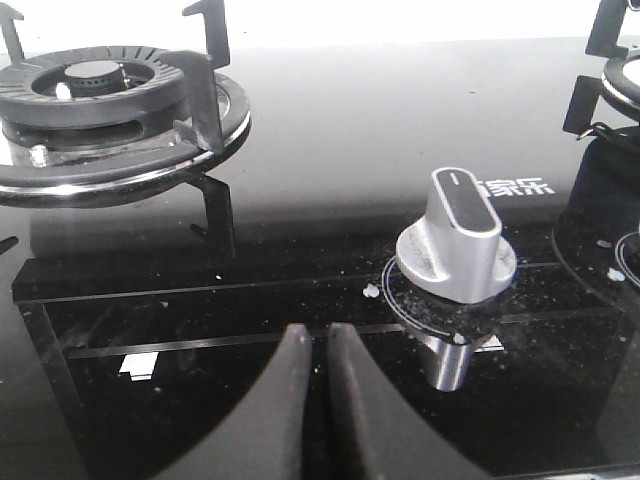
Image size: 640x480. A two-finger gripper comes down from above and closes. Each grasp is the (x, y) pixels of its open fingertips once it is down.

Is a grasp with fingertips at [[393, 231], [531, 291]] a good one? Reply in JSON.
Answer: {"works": true}

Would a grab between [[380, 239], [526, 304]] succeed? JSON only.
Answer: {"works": true}

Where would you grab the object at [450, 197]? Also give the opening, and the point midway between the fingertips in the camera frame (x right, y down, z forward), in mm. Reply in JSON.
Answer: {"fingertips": [[368, 251], [545, 281]], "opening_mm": 66, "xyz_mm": [51, 18, 192]}

